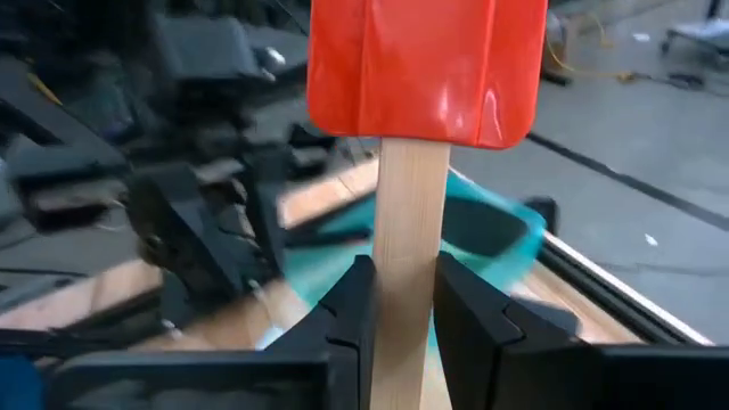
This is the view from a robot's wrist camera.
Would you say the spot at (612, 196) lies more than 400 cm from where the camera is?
No
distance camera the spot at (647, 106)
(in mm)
About 2286 mm.
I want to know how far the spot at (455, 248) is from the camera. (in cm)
About 46.9 cm.
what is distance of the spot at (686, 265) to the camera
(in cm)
About 136.1 cm from the camera.
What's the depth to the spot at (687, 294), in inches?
Around 50.0 in.
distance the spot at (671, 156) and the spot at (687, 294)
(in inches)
approx 36.6 in
